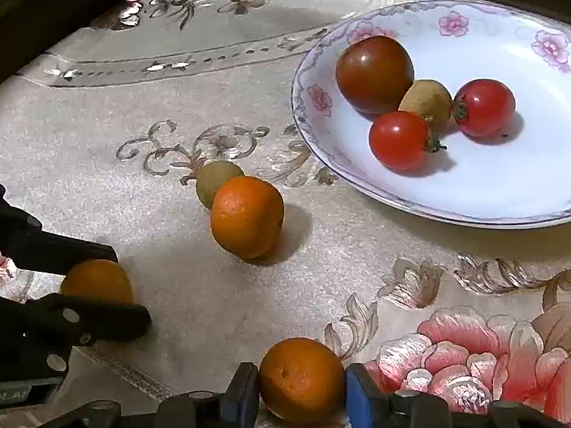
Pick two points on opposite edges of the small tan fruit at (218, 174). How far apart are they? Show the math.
Real size ≈ 2.2 cm
Opposite edges: (198, 196), (230, 162)
Size in pixels = sqrt((230 - 198)^2 + (196 - 162)^2) = 47 px
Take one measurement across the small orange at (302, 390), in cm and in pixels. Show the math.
Real size ≈ 2.7 cm
Opposite edges: (302, 338), (302, 423)
Size in pixels = 423 - 338 = 85 px
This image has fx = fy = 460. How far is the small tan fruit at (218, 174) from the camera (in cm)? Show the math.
Distance from the camera = focal length * real size / size in pixels = 460 * 2.2 / 47 = 21.5 cm
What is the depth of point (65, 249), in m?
0.179
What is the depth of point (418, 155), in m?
0.193
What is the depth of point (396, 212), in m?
0.205
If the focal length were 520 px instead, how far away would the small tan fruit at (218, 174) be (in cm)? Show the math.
Distance from the camera = focal length * real size / size in pixels = 520 * 2.2 / 47 = 24.3 cm
